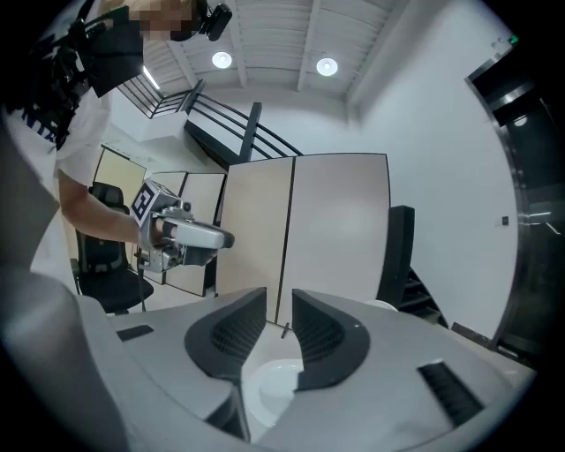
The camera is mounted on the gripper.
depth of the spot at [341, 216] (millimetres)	1080
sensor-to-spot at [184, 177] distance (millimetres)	1833
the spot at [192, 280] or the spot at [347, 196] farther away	spot at [192, 280]
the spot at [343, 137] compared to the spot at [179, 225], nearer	spot at [179, 225]
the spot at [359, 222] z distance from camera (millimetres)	1014
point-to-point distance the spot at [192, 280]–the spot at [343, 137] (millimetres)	4806
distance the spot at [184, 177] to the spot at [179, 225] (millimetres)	2295
